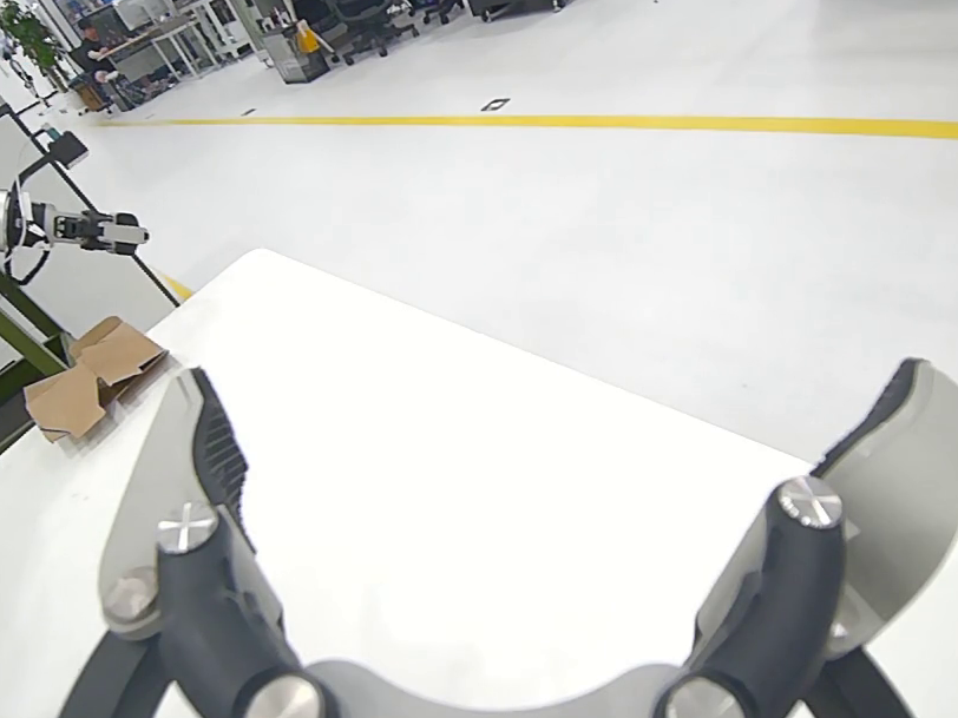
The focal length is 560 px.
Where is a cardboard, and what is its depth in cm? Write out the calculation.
Location: (112, 355)
Edges: (38, 428), (138, 331)
Span in pixels = √((138 - 38)² + (428 - 331)²) = 139 px
True span ≈ 14.3 cm
Distance = focal length × true span / span in pixels = 560 × 14.3 / 139 = 57.6 cm
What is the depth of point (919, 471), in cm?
7.5
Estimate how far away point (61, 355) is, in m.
1.002
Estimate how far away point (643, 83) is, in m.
2.334
